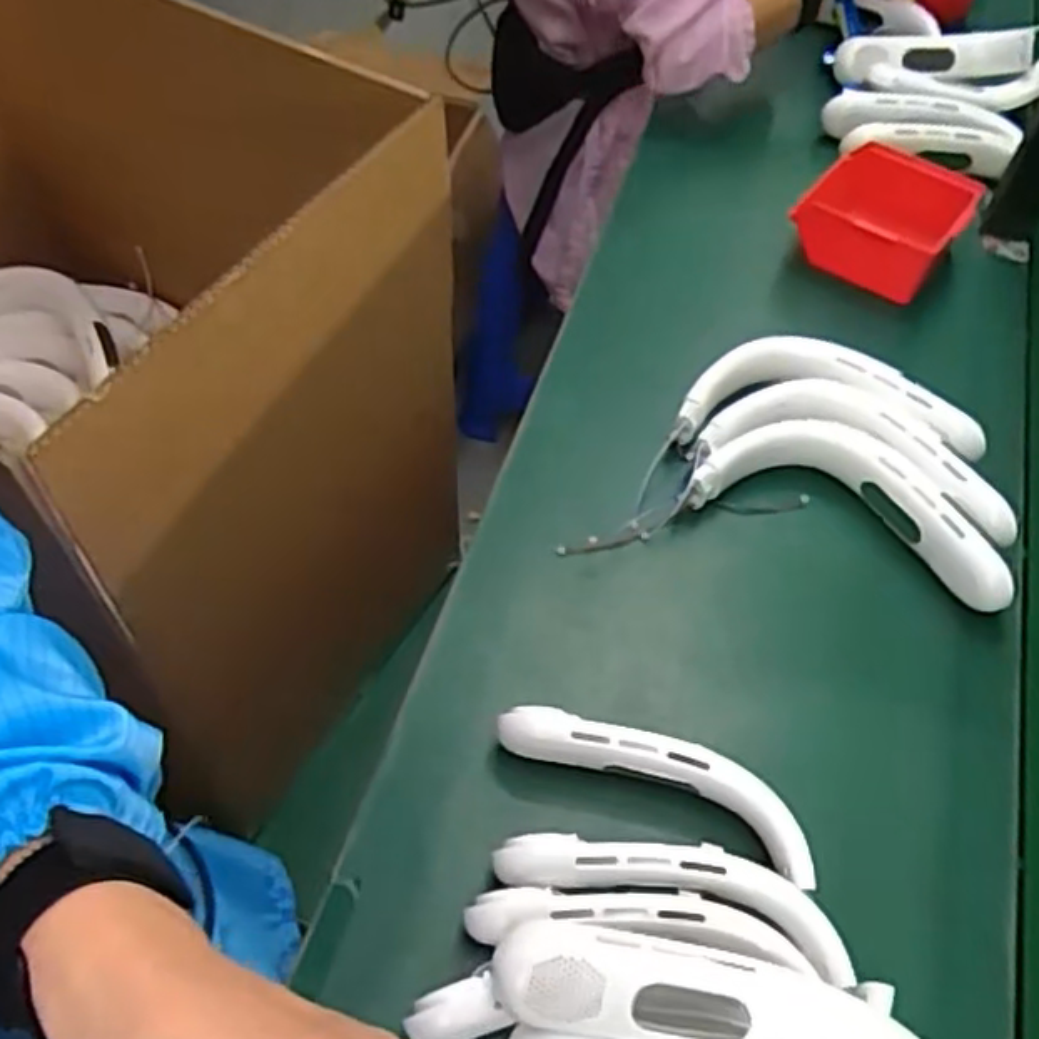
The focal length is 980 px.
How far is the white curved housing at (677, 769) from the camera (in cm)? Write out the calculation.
Edges: (497, 716), (814, 863)
Physical size ~ 20.8 cm
Apparent size = sqrt((814 - 497)**2 + (863 - 716)**2) = 349 px
Depth = focal length * physical size / apparent size = 980 * 20.8 / 349 = 58.4 cm
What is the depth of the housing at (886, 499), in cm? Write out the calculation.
Edges: (693, 470), (1013, 585)
Physical size ~ 24.5 cm
Apparent size = sqrt((1013 - 693)**2 + (585 - 470)**2) = 340 px
Depth = focal length * physical size / apparent size = 980 * 24.5 / 340 = 70.6 cm
